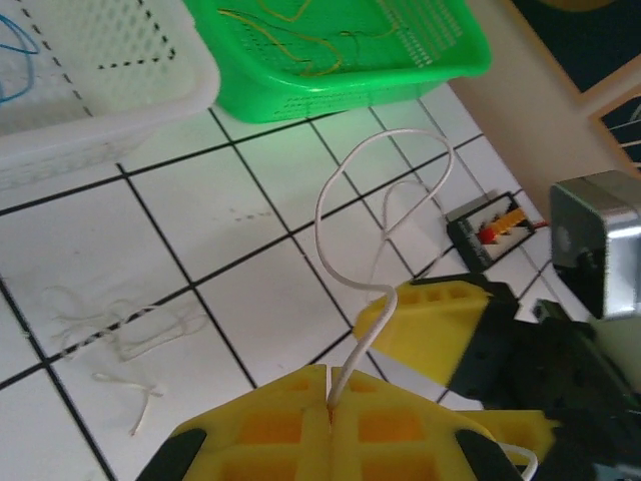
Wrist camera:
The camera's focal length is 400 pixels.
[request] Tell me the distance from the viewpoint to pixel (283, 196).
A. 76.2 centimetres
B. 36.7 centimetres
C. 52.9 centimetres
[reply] B
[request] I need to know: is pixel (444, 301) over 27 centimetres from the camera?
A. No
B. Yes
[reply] A
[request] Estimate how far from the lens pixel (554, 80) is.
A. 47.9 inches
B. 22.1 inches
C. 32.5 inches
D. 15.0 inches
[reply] B
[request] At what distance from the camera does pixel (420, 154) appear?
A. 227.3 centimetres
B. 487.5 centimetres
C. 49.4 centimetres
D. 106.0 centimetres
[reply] C
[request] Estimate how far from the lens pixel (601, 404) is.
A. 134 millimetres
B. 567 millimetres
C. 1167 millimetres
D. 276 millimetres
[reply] A
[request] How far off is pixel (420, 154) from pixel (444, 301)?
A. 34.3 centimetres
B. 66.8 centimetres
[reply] A
